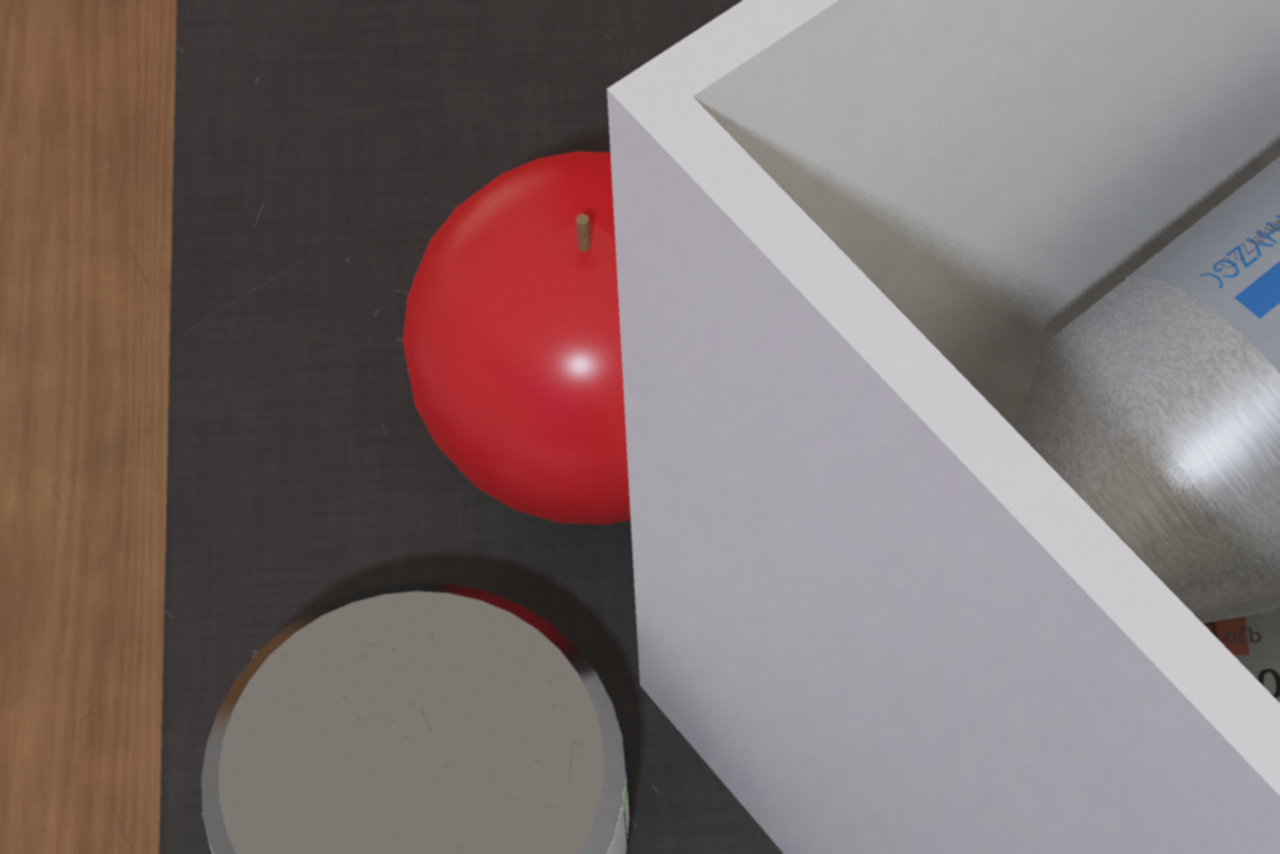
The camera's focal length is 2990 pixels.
Q1. Between pixel [582, 594] and pixel [1279, 471], what's the distance, in cm?
A1. The direct distance between pixel [582, 594] and pixel [1279, 471] works out to 17 cm.

Q2. Between pixel [987, 141] and pixel [1177, 506], what's the distance, in cm?
A2. The direct distance between pixel [987, 141] and pixel [1177, 506] works out to 8 cm.

Q3. Between pixel [108, 57] and pixel [889, 643], what's the distance, in cm?
A3. The direct distance between pixel [108, 57] and pixel [889, 643] works out to 137 cm.

Q4. What's the depth to pixel [889, 643], in cm?
A4. Pixel [889, 643] sits 49 cm from the camera.

